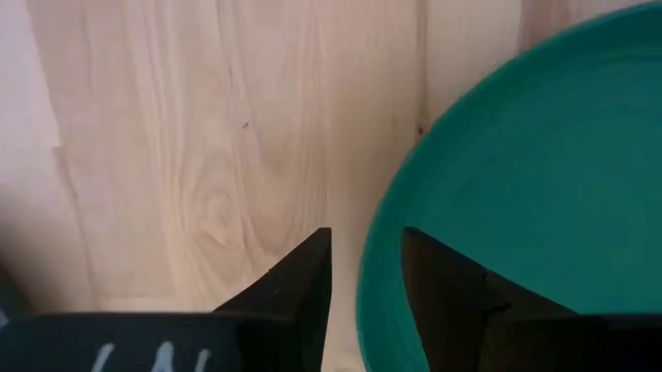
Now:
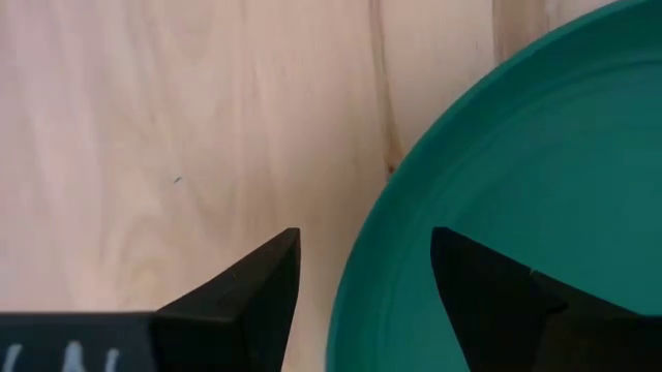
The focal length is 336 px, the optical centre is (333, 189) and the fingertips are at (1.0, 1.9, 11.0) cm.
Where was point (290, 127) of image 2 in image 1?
[341, 92]
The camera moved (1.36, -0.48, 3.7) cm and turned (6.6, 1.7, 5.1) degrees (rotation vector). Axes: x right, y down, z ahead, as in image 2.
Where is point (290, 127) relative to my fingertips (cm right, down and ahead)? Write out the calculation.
Match in image 1: (341, 92)
Lens distortion: small
Without the rotation = (341, 92) rotated by (-6.6, -1.7, -5.1) degrees = (324, 133)
Parallax in x = 324 - 290 = 34 px
Pixels from centre = 324 - 333 = -9 px
Depth = (focal length * move right - pixels from centre * move ahead) / parallax = (336 * 1.36 - (-9) * 3.7) / 34 = (456.96 - (-33.3)) / 34 = 490.26 / 34 = 14.4 cm
Right of the camera = (x - centre x) * depth / focal length = (290 - 333) * 14.4 / 336 = -1.8 cm
Down from the camera = (y - centre y) * depth / focal length = (127 - 189) * 14.4 / 336 = -2.7 cm
From the fingertips = (right, down, depth) - fingertips = (-1.8, -2.7, 14.4) - (1.0, 1.9, 11.0) = (-2.8, -4.6, 3.4) cm
Would the fingertips close on that exact spot? no
